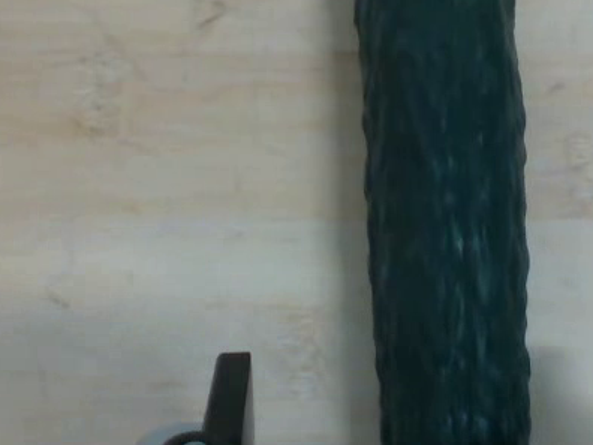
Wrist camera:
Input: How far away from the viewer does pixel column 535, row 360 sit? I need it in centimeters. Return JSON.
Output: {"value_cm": 22.9}
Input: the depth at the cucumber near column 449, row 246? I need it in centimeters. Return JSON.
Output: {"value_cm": 19.9}
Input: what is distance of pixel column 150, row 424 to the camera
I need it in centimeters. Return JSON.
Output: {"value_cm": 22.6}
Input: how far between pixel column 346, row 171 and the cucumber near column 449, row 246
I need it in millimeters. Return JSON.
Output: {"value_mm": 53}
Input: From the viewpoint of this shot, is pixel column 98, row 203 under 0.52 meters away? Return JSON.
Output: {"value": true}
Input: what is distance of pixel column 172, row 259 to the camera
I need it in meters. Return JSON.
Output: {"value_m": 0.238}
